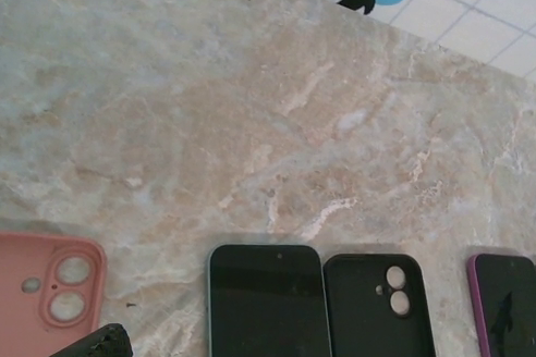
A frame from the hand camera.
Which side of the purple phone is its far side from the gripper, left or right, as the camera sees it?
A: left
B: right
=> B
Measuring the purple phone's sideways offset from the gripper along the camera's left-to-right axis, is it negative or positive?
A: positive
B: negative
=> A
